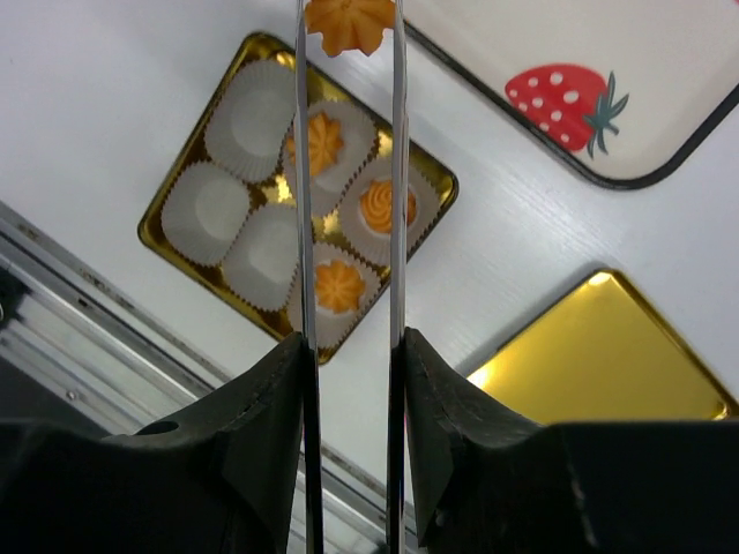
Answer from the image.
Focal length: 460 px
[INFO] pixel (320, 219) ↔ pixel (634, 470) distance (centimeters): 31.7
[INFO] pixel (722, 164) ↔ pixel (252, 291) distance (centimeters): 35.2
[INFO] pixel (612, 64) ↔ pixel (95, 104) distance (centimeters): 38.9
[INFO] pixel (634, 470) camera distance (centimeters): 3.2
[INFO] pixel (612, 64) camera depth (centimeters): 31.0
